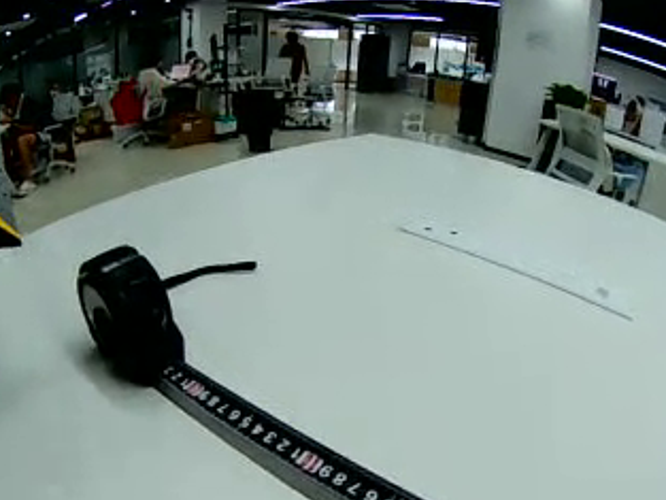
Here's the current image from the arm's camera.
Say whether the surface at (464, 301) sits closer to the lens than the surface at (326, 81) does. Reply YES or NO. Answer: YES.
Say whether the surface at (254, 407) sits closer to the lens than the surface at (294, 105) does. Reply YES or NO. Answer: YES.
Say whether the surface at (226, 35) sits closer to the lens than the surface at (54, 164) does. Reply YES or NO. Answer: NO.
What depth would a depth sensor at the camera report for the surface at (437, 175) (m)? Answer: 0.85
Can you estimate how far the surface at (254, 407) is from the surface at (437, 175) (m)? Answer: 0.69
